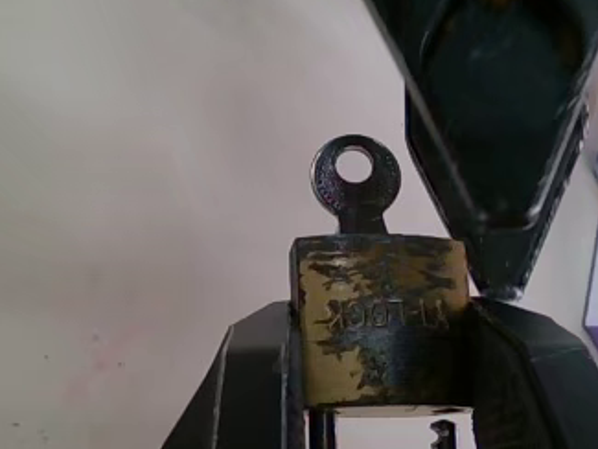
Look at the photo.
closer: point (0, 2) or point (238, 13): Point (0, 2).
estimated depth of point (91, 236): 18 cm.
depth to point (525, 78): 9 cm.
